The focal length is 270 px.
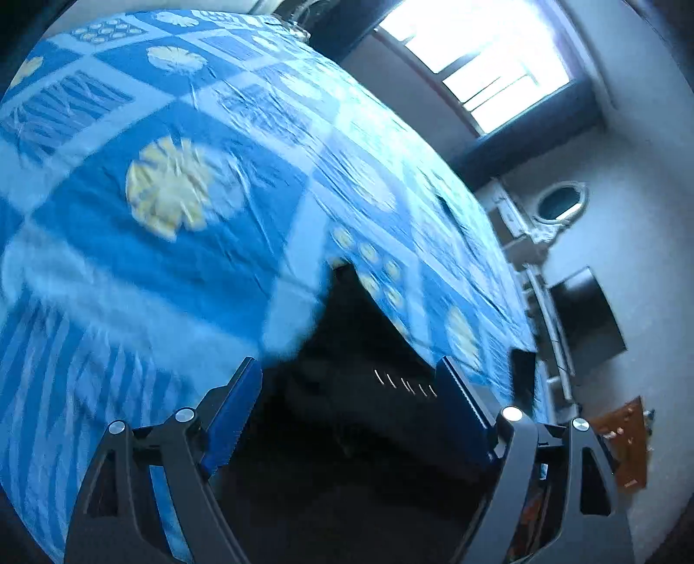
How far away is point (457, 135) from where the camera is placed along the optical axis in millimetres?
2490

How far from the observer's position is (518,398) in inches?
20.65

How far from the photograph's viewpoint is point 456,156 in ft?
8.39

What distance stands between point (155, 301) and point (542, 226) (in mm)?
3070

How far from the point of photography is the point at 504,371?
54.5 centimetres

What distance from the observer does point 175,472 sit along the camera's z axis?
4.4 centimetres

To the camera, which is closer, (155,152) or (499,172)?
(155,152)

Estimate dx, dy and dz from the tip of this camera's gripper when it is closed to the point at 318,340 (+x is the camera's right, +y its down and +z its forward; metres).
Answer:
(-0.027, 0.010, 0.100)

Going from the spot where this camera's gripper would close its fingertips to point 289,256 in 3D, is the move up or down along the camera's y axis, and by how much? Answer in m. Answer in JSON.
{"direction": "up", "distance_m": 0.068}

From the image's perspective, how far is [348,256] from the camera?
0.32m

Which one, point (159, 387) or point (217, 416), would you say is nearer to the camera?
point (217, 416)

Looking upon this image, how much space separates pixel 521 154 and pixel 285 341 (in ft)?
11.11

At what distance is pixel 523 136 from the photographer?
214.1cm

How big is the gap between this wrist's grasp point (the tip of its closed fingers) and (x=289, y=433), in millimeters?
88

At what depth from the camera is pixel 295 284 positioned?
0.24 m

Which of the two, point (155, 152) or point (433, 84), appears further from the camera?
point (433, 84)

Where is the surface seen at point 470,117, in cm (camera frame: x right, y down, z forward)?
(137.5, -194.5, 231.6)

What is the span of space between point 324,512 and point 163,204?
0.28 metres

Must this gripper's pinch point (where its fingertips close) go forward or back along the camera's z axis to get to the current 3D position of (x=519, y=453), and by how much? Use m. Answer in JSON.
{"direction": "back", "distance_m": 0.080}

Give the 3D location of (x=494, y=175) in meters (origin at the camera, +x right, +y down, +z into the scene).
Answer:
(1.732, -1.360, 2.615)

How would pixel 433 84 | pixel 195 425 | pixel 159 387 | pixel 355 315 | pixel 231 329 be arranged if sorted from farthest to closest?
pixel 433 84 > pixel 355 315 > pixel 231 329 > pixel 159 387 > pixel 195 425

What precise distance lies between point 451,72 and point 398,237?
292.6 cm

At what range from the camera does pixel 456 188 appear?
1164mm

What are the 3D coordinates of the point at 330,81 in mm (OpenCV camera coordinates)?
(-65, -726, 717)

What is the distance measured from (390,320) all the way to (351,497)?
20.5 centimetres

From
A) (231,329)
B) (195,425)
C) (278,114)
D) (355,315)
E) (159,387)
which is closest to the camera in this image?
(195,425)

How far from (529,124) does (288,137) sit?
311.7 cm
